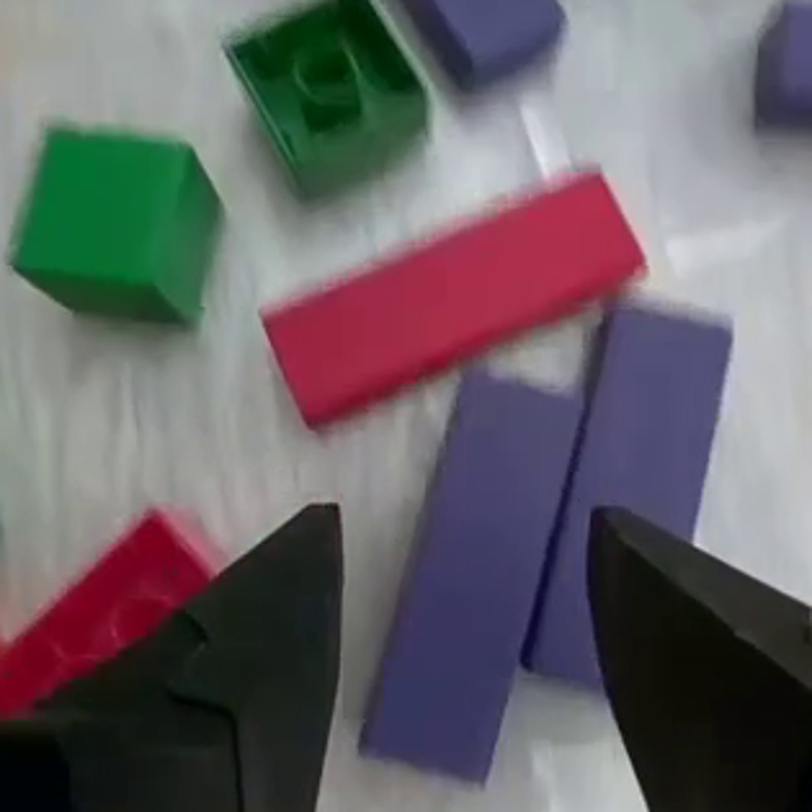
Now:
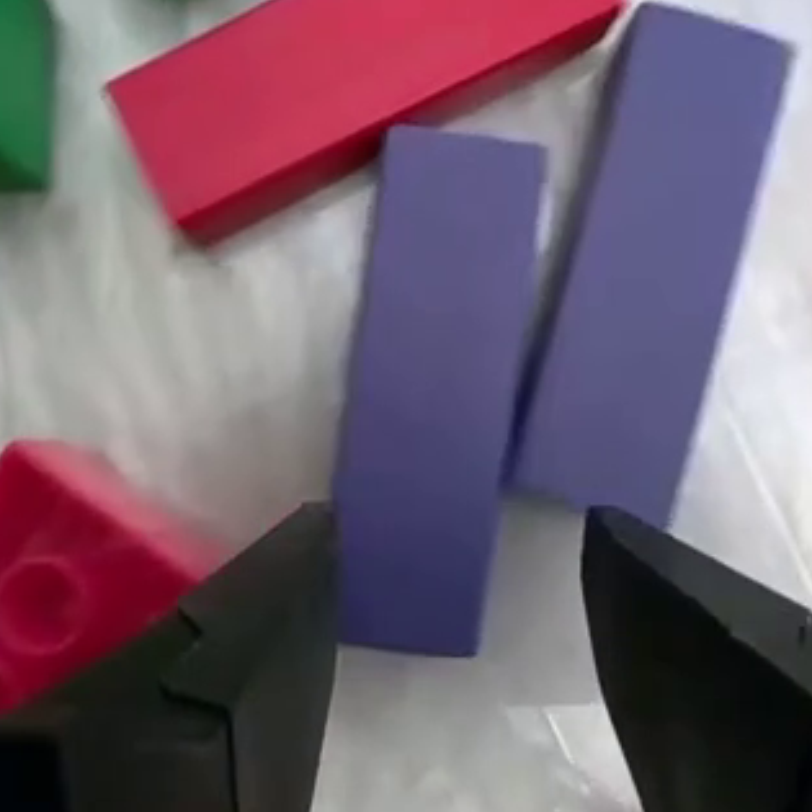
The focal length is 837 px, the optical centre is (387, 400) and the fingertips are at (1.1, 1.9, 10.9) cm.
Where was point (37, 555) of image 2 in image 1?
[152, 593]
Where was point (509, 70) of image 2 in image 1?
[549, 299]
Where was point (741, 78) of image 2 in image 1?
[695, 355]
